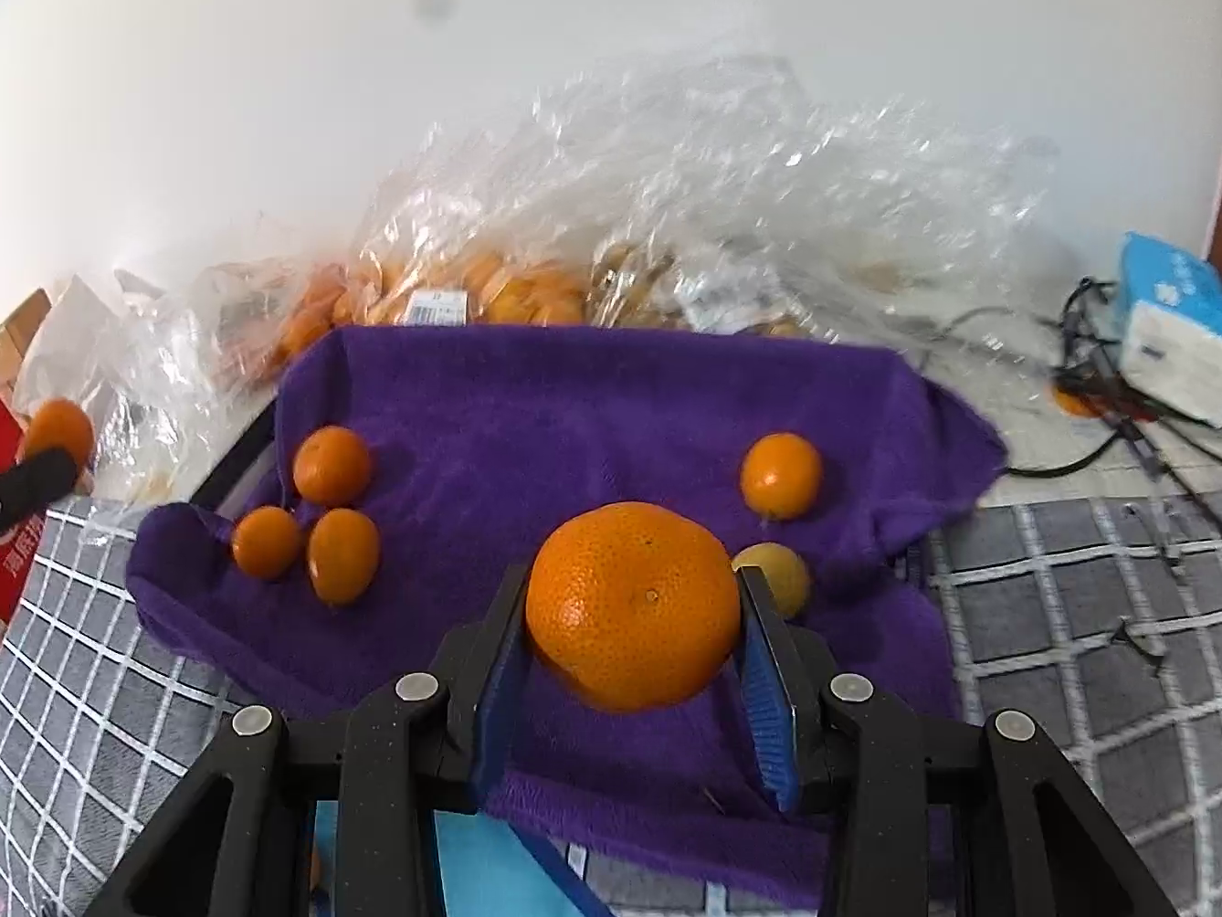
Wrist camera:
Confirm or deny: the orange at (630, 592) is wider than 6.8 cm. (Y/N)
N
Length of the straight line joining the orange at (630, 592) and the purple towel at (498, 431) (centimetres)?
That's roughly 19.4 cm.
